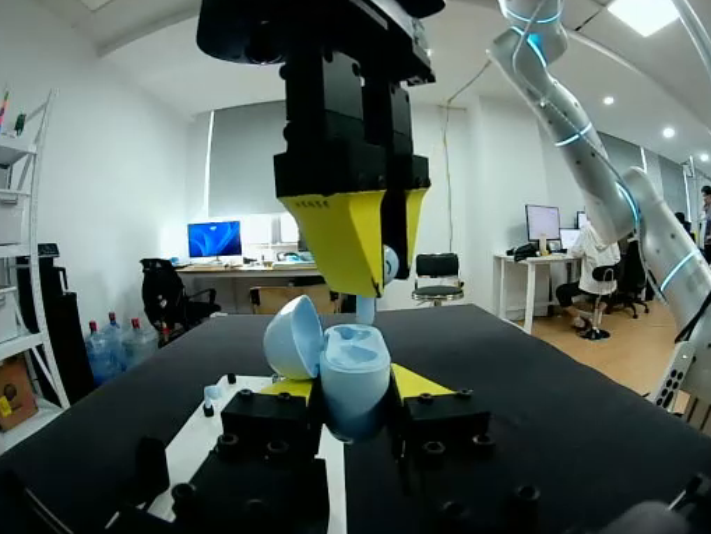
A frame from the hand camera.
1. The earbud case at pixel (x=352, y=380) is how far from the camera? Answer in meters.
0.095m
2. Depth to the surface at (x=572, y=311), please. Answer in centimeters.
218.3cm
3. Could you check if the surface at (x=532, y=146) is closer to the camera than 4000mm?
Yes
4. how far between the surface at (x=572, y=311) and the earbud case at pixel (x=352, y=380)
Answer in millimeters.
2928mm
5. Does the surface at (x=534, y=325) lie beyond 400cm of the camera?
No
